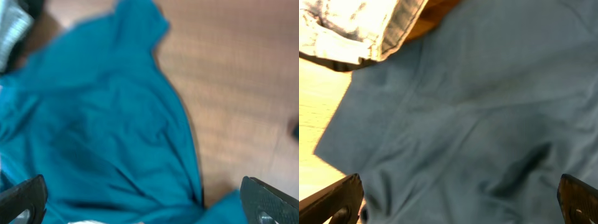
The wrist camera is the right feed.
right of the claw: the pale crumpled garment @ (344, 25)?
no
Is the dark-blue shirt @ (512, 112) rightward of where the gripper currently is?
yes
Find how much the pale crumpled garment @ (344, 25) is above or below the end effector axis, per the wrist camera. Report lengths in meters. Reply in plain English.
0.066 m up in the tool frame.
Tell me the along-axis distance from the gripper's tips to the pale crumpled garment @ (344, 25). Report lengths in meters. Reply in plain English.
The pale crumpled garment @ (344, 25): 0.069 m.
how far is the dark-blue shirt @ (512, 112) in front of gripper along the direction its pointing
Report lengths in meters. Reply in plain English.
0.171 m ahead.
